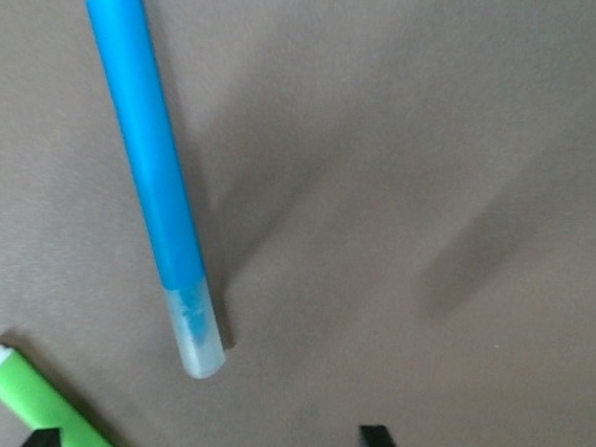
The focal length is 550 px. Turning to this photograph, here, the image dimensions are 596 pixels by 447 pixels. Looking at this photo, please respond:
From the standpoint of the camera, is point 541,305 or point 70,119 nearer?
point 70,119

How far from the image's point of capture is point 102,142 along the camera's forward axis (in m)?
0.18

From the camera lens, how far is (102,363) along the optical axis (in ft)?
0.67

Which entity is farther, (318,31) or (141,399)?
(141,399)

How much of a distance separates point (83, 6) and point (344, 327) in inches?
5.39

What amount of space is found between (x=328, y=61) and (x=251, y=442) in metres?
0.15

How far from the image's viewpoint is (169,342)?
0.20 metres

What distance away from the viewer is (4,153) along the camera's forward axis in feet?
0.58

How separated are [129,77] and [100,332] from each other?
97 millimetres

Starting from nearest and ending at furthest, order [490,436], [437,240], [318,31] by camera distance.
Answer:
[318,31] < [437,240] < [490,436]

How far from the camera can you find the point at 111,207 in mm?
183

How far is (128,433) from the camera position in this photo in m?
0.21

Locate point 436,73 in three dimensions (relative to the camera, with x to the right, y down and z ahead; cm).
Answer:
(4.1, -4.5, 17.2)

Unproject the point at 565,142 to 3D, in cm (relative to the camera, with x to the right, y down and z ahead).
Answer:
(8.3, -2.5, 18.0)

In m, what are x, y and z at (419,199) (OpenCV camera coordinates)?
(0.039, -0.008, 0.185)

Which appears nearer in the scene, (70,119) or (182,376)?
(70,119)

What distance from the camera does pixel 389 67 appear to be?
0.561ft

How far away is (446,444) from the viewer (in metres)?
0.22

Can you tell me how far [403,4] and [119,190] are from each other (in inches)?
4.18

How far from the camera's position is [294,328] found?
0.20 meters

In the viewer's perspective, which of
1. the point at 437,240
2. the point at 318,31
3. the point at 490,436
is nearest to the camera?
the point at 318,31

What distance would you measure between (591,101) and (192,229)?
0.13 metres

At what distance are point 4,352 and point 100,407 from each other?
4.3 centimetres
